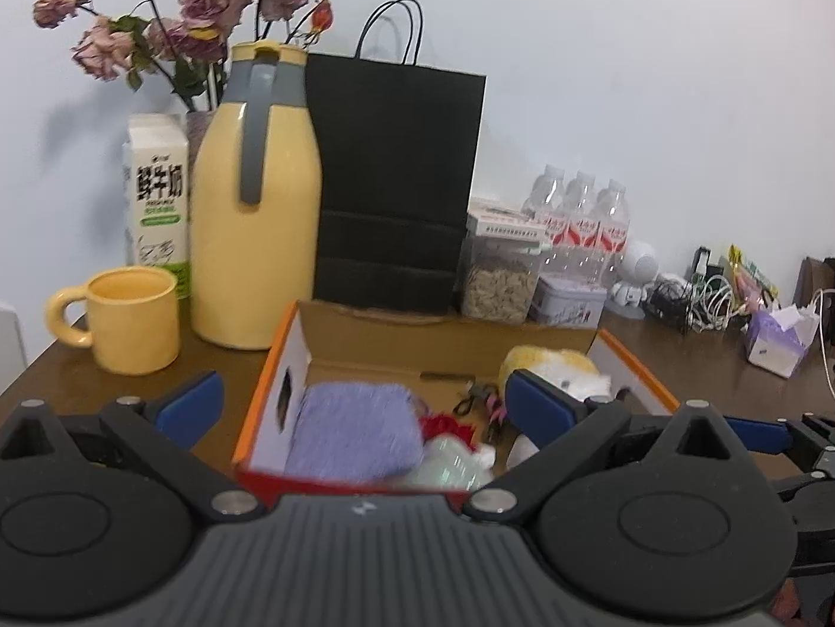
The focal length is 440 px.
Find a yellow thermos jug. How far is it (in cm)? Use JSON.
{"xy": [255, 223], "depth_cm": 41.1}
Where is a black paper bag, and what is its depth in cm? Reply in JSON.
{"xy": [395, 181], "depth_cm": 55.7}
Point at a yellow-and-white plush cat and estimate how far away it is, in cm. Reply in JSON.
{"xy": [557, 366], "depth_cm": 32.6}
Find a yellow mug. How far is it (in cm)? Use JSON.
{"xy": [128, 321], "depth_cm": 35.5}
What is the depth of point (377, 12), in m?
0.571
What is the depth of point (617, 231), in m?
0.651
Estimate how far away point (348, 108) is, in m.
0.535
